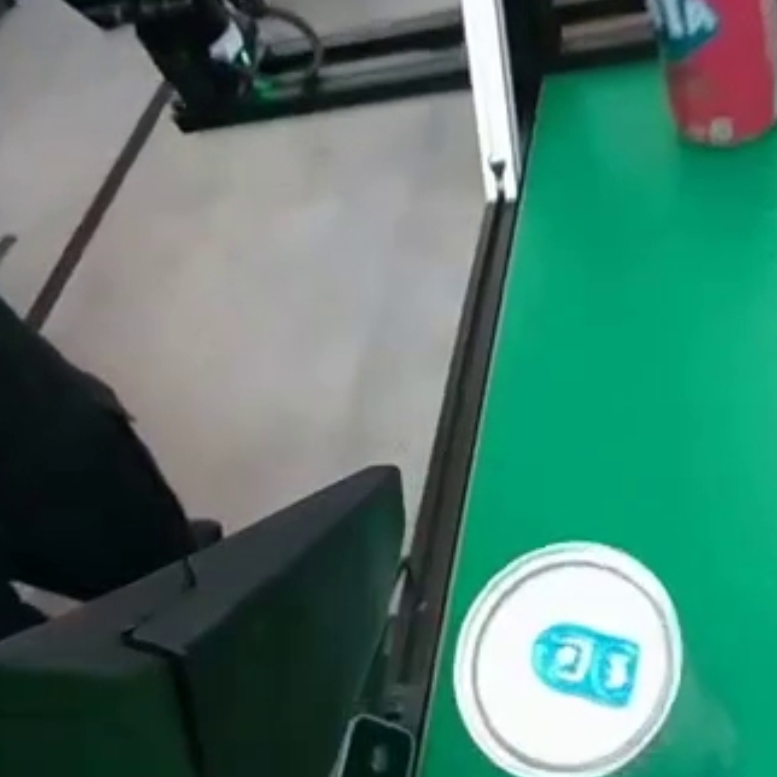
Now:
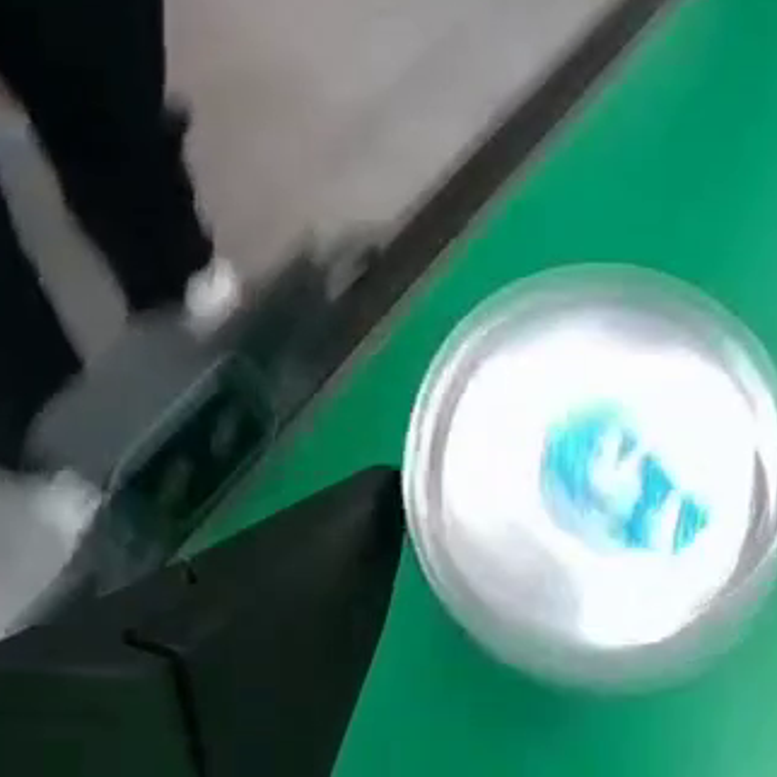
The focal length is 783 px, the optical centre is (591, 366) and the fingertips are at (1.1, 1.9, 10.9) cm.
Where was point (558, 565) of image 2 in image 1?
[574, 724]
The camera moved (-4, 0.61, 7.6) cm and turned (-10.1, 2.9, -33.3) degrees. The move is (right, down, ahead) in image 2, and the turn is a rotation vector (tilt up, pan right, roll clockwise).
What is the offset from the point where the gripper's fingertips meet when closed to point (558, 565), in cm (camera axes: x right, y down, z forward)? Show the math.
In image 1: (574, 724)
Lens distortion: small
Corrected for the turn = (574, 724) rotated by (10.1, -2.9, 33.3) degrees = (392, 503)
Shift in x = 392 - 558 = -166 px
Pixels from centre = 392 - 591 = -199 px
Depth = (focal length * move right - pixels from centre * move ahead) / shift = (783 * (-4) - (-199) * 7.6) / (-166) = (-3132 - (-1512.4)) / (-166) = -1619.6 / (-166) = 9.8 cm
Right of the camera = (x - centre x) * depth / focal length = (558 - 591) * 9.8 / 783 = -0.4 cm
Down from the camera = (y - centre y) * depth / focal length = (565 - 366) * 9.8 / 783 = 2.5 cm
From the fingertips = (right, down, depth) - fingertips = (-0.4, 2.5, 9.8) - (1.1, 1.9, 10.9) = (-1.5, 0.6, -1.1) cm
Between the fingers? yes
